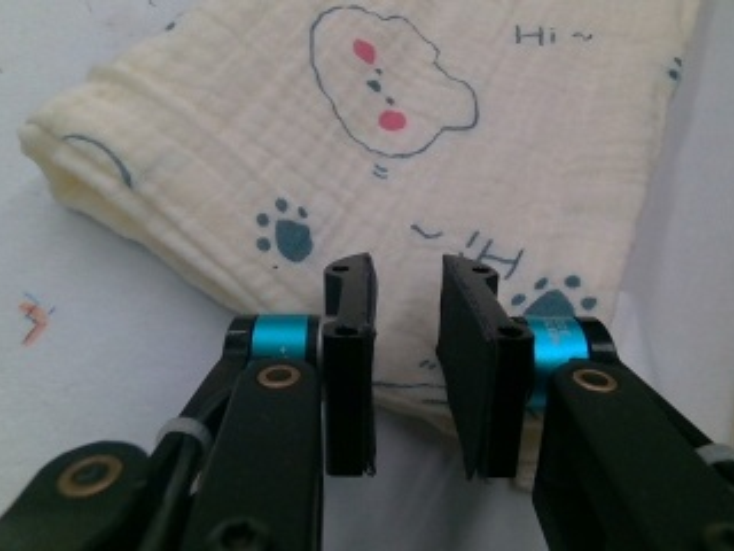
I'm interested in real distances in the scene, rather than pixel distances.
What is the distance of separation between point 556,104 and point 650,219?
0.048 meters

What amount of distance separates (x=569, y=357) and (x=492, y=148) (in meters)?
0.088

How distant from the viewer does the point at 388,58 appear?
15.6 centimetres

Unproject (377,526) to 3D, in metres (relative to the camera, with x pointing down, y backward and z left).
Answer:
(0.049, -0.097, -0.002)

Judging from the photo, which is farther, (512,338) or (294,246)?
(294,246)

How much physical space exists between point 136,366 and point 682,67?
0.197m

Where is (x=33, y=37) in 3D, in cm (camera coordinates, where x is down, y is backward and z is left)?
(-7.9, -16.3, 11.2)

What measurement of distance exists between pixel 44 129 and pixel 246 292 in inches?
2.35

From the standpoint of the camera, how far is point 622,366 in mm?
78

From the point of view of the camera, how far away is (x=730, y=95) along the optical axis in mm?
171

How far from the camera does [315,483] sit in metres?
0.053

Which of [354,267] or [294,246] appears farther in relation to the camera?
[294,246]

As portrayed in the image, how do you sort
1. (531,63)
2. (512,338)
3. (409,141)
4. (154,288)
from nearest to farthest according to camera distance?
(512,338), (154,288), (409,141), (531,63)

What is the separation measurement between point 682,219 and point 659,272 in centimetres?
2.2

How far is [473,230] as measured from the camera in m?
0.134

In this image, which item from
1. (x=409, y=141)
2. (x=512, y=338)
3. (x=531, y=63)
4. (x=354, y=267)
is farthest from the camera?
(x=531, y=63)

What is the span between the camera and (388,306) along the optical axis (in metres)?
0.103

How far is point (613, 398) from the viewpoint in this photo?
2.61 inches

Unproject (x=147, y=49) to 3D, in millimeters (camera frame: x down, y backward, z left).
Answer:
(-58, -126, 56)

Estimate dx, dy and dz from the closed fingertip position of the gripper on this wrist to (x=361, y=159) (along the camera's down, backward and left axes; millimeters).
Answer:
(-40, -25, 9)

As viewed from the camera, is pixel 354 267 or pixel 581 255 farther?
pixel 581 255

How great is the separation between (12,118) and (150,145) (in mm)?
64

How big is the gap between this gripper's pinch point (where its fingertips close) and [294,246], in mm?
30

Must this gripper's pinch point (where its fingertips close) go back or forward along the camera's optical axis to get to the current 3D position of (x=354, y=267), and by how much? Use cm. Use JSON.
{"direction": "back", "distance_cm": 2.0}

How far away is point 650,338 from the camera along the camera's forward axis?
12.3 centimetres

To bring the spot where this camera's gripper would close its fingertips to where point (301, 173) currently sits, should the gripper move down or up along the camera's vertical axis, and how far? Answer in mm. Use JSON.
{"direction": "up", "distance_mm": 34}

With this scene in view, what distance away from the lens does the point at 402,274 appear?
11.4 centimetres
